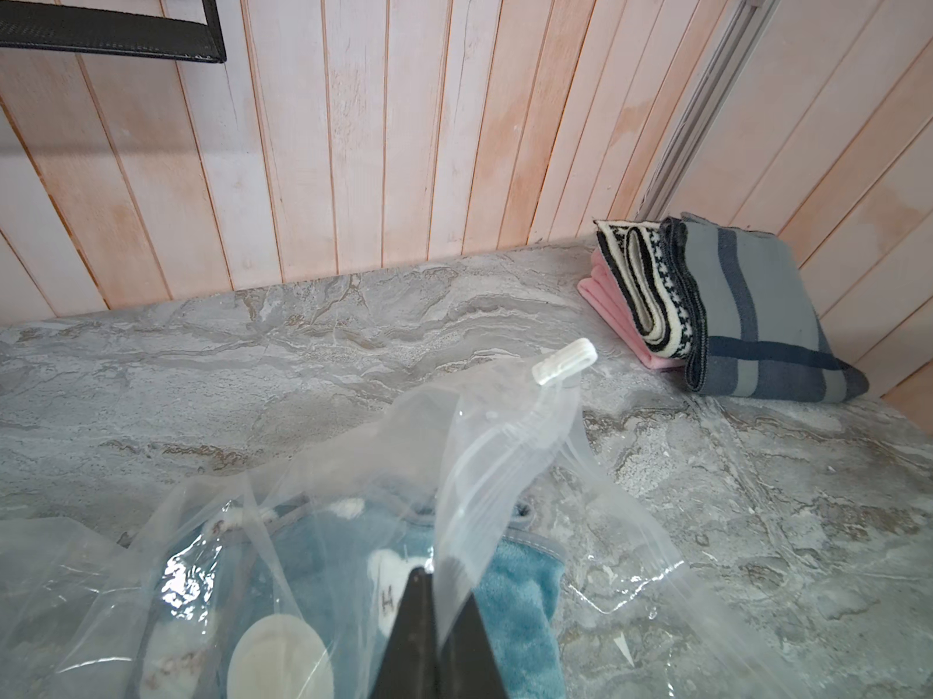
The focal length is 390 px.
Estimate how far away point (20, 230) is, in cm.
38.3
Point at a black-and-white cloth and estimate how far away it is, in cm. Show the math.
Position in the image: (644, 290)
Edges: (624, 222), (678, 359)
Size in the image = √((678 - 624)² + (359 - 222)²) = 147 px
Physical size ≈ 17.8 cm
Depth = focal length · physical size / size in the image = 390 · 17.8 / 147 = 47.2 cm
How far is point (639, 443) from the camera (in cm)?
41.4
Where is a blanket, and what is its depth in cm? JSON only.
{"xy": [518, 604], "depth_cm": 25.9}
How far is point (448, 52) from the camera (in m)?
0.452
